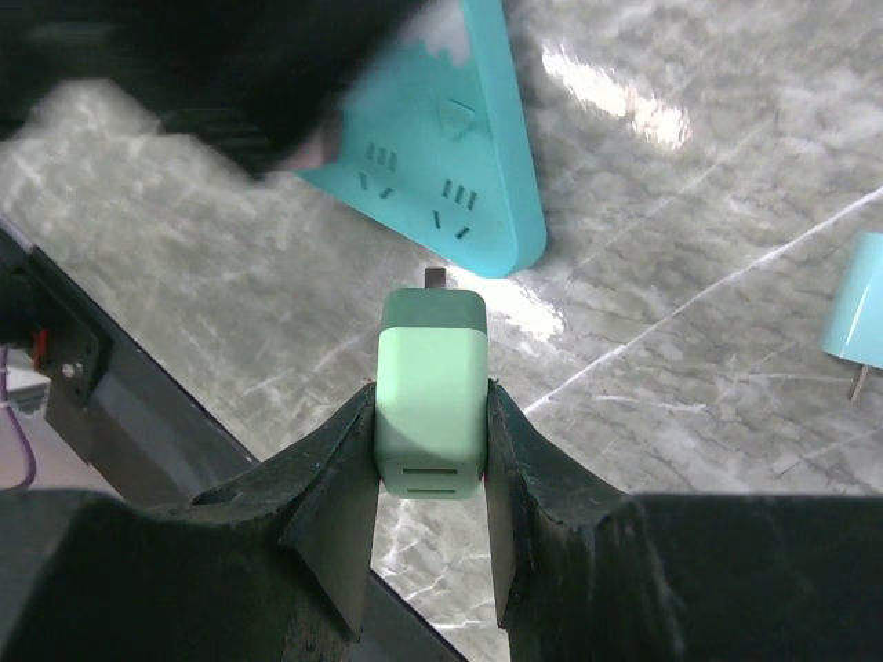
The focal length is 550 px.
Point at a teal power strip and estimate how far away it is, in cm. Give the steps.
Pixel: (433, 162)
Edges: (407, 236), (510, 55)
Size in the image = √((510 − 407)² + (236 − 55)²) = 208 px
Actual size ≈ 8.5 cm
Depth = focal length × actual size ÷ size in the image = 550 × 8.5 ÷ 208 = 22.5 cm
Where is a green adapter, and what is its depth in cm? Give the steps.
Pixel: (431, 400)
Edges: (375, 392), (485, 395)
Size in the image = √((485 − 375)² + (395 − 392)²) = 110 px
Actual size ≈ 2.5 cm
Depth = focal length × actual size ÷ size in the image = 550 × 2.5 ÷ 110 = 12.5 cm
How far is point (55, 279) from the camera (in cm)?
42.1
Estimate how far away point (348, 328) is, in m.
0.30
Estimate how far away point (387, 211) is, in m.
0.24
